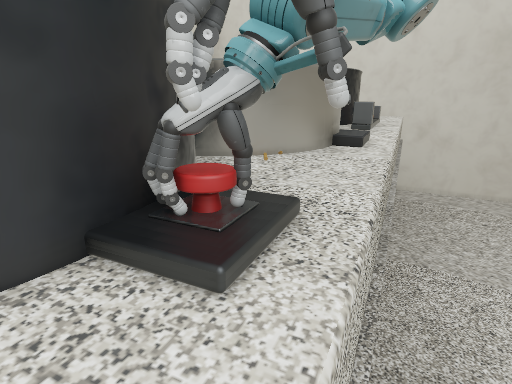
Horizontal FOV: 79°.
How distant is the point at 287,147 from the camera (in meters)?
0.851

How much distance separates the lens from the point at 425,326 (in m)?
1.270

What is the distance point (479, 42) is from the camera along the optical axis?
2590 millimetres

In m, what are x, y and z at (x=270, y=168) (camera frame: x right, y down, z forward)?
(0.031, -0.051, 0.676)

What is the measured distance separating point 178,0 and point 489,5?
3.318 metres

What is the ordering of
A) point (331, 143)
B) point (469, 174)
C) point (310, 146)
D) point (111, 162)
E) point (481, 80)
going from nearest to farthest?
1. point (111, 162)
2. point (310, 146)
3. point (331, 143)
4. point (481, 80)
5. point (469, 174)

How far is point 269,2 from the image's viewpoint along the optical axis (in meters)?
0.307

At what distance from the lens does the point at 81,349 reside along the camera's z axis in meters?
0.191

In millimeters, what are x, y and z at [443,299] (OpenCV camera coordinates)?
(865, 496, 1441)

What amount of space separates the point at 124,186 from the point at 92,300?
130mm

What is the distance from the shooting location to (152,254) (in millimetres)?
262

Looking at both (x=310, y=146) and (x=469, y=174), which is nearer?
(x=310, y=146)

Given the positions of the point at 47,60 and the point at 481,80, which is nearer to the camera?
the point at 47,60

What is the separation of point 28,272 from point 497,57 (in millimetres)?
3379

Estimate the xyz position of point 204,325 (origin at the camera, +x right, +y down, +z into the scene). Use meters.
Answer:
(-0.035, 0.090, 0.212)

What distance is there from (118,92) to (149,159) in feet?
0.238

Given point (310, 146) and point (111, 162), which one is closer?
point (111, 162)

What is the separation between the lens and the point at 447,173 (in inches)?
115.63

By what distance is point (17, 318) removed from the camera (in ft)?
0.711

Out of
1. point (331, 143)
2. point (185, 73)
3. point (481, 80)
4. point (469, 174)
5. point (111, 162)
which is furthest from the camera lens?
point (469, 174)

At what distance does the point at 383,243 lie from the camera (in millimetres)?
736

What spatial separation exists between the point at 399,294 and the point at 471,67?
7.411 feet

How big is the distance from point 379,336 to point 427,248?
0.943 m
